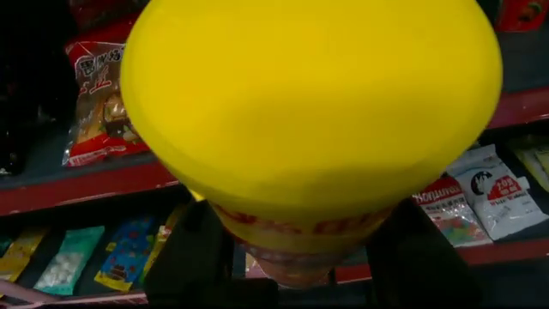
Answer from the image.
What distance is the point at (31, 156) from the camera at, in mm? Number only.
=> 545
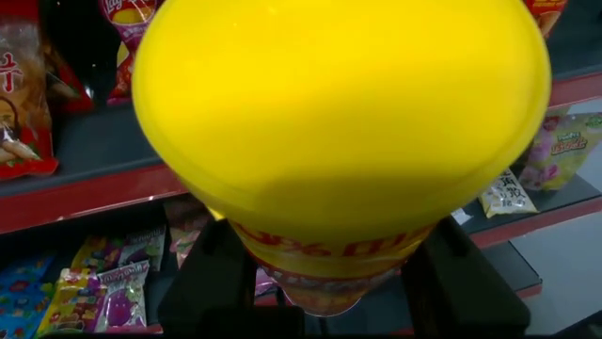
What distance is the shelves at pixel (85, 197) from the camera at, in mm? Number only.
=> 347
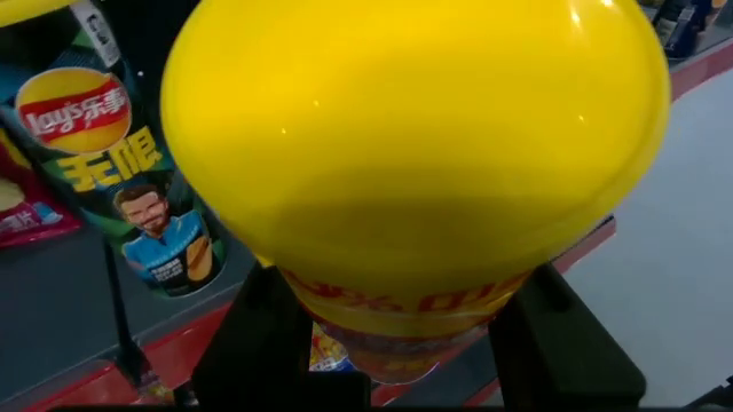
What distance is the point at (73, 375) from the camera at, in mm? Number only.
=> 248
